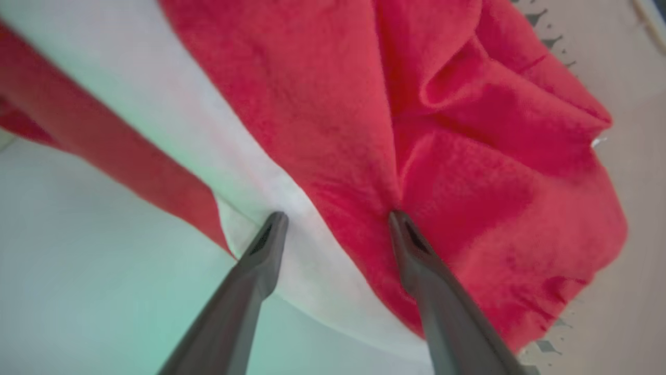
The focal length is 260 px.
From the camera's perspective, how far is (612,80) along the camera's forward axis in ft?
0.310

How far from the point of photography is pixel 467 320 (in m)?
0.062

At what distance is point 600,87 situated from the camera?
97 mm

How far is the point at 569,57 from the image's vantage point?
0.097m

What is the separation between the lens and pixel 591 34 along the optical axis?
9.2 cm

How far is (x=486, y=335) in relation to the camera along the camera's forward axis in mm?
58
